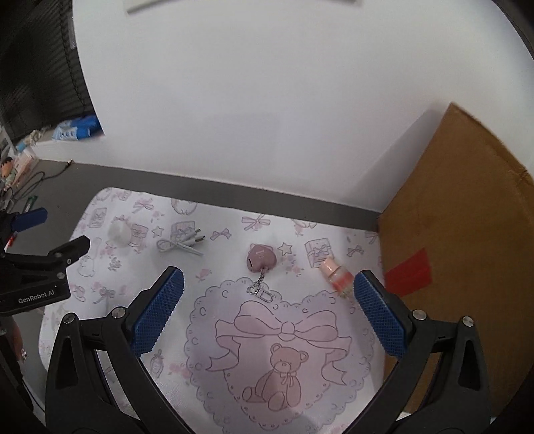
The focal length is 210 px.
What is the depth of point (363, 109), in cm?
20.4
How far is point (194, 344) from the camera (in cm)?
19.7
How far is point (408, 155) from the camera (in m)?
0.235
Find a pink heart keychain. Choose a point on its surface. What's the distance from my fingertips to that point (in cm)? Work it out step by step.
Where the fingertips would meet: pixel (269, 272), depth ≈ 12.9 cm
Pink heart keychain: pixel (261, 259), depth ≈ 26.2 cm
Forward = object depth − fingertip depth = 26.2 − 12.9 = 13.3 cm
Right of the fingertips ≈ -0.9 cm
Down from the fingertips ≈ 2.0 cm
Distance = √(forward² + right² + down²) = √(13.3² + (-0.9)² + 2.0²) = 13.5 cm
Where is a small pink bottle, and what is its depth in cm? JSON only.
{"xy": [335, 277], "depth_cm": 23.9}
